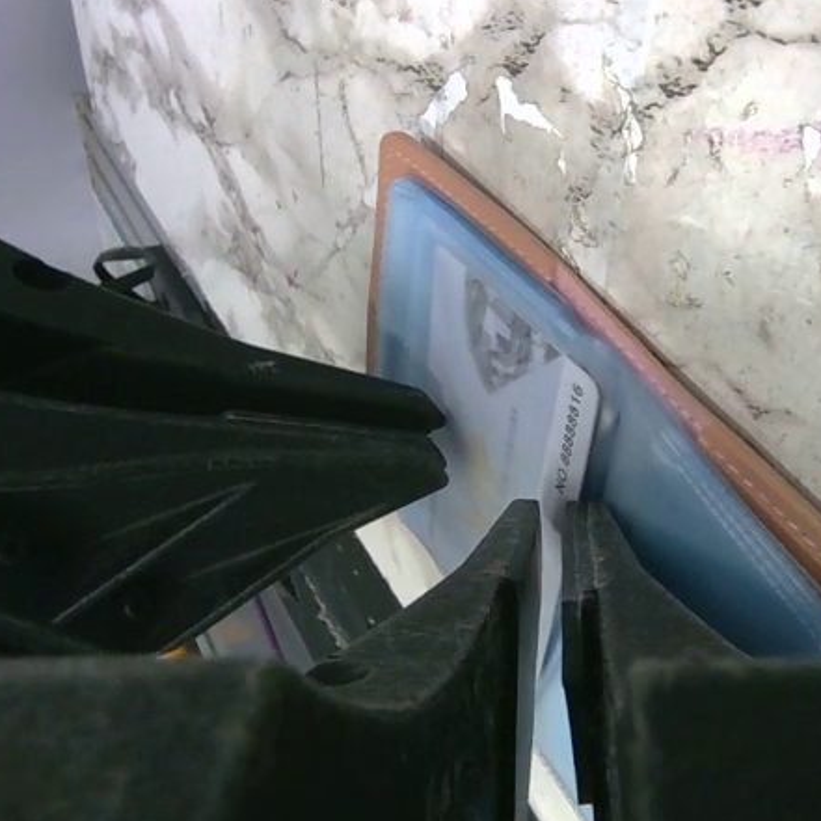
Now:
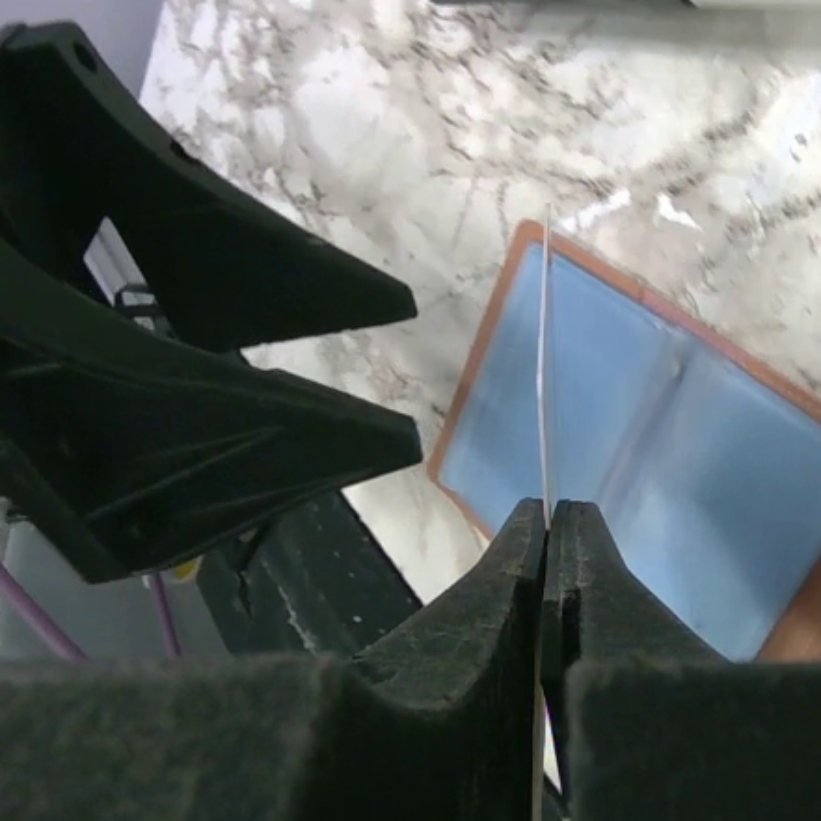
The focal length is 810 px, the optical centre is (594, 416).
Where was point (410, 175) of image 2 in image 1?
[265, 84]
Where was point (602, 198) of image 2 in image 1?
[437, 91]
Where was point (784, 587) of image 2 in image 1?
hidden
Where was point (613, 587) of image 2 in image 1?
on the gripper
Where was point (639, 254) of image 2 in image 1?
[495, 181]
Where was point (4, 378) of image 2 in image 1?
moved
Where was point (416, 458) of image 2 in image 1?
moved
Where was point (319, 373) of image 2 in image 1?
[271, 342]
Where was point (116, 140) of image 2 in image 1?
moved
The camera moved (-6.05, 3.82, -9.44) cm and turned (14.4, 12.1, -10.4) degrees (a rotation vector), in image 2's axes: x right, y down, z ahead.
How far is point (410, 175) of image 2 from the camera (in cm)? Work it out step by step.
Same point in image 1: (265, 84)
Lens distortion: small
Without the rotation = (265, 84) rotated by (-14.4, -12.1, 10.4) degrees = (133, 212)
Parallax in x = 133 − 410 = -277 px
Pixels from centre = 133 − 594 = -461 px
Depth = (focal length × move right − pixels from centre × move ahead) / parallax = (810 × (-6.05) − (-461) × (-9.44)) / (-277) = (-4900.5 − 4351.84) / (-277) = -9252.34 / (-277) = 33.4 cm
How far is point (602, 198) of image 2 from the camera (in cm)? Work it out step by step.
Same point in image 1: (437, 91)
Lens distortion: small
Without the rotation = (437, 91) rotated by (-14.4, -12.1, 10.4) degrees = (312, 261)
Parallax in x = 312 − 602 = -290 px
Pixels from centre = 312 − 594 = -282 px
Depth = (focal length × move right − pixels from centre × move ahead) / parallax = (810 × (-6.05) − (-282) × (-9.44)) / (-290) = (-4900.5 − 2662.08) / (-290) = -7562.58 / (-290) = 26.1 cm
